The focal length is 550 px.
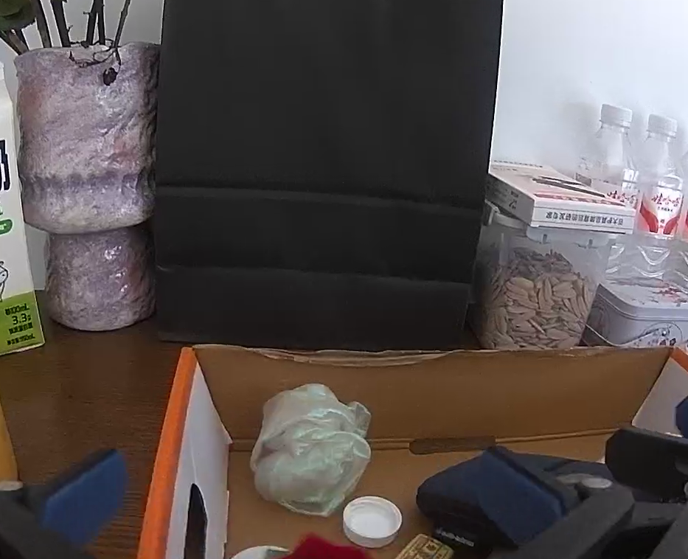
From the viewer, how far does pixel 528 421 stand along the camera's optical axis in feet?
1.11

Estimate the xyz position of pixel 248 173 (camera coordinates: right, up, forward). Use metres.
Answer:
(-0.071, 0.080, 0.406)

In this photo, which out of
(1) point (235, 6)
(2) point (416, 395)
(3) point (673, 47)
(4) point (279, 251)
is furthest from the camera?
(3) point (673, 47)

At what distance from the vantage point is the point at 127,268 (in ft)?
1.44

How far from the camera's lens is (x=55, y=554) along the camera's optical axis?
2.51 inches

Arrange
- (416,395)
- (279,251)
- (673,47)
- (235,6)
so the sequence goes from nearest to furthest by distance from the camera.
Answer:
(416,395), (235,6), (279,251), (673,47)

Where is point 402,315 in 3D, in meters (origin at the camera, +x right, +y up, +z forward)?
(0.047, -0.029, 0.445)

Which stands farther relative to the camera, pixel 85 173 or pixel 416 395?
pixel 85 173

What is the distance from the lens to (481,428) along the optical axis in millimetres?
335

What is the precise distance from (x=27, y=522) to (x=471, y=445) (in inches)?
11.77

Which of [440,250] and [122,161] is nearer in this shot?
[122,161]

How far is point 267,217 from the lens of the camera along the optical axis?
41.7 centimetres

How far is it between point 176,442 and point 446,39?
0.33 meters

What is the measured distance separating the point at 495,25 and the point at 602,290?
0.26 metres

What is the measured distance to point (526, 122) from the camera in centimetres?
51.1

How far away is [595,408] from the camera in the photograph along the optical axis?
34.4 cm

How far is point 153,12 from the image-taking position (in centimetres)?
43.9

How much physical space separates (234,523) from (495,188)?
1.036 feet

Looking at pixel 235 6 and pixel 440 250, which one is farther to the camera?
pixel 440 250

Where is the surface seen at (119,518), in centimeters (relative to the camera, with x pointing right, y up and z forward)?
(-11.7, -12.4, 25.1)

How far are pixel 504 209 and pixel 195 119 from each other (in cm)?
24.7

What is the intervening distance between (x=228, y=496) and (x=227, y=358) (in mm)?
76

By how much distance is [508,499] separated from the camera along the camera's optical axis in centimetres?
11.3
